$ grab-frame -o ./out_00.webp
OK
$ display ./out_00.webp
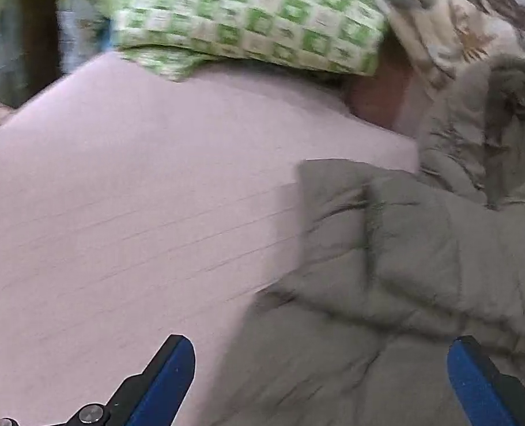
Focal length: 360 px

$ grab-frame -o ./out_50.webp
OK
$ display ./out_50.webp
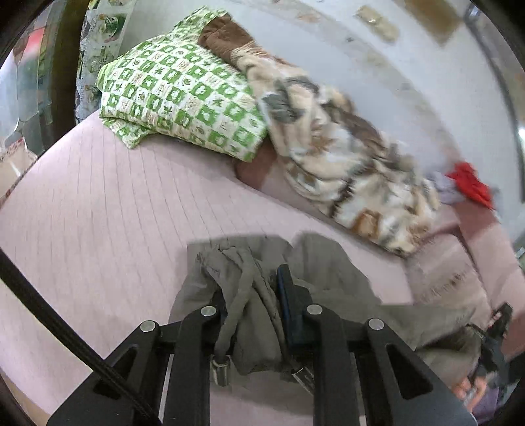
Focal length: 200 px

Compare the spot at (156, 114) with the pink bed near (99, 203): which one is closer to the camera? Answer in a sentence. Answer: That's the pink bed near (99, 203).
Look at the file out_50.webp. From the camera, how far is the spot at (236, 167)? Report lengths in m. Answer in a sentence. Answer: I'd say 0.60 m.
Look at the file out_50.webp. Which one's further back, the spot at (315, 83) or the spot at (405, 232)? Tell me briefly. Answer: Farther: the spot at (405, 232)
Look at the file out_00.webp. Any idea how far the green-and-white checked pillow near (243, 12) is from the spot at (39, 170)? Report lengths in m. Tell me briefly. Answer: Just about 0.38 m.
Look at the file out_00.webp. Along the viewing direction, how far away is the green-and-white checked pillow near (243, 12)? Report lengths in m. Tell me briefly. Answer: Estimated at 0.50 m.
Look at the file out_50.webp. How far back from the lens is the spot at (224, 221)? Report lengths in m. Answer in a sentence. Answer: The spot at (224, 221) sits about 0.47 m away.
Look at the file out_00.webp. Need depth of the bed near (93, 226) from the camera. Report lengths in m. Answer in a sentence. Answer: It's 0.34 m away.
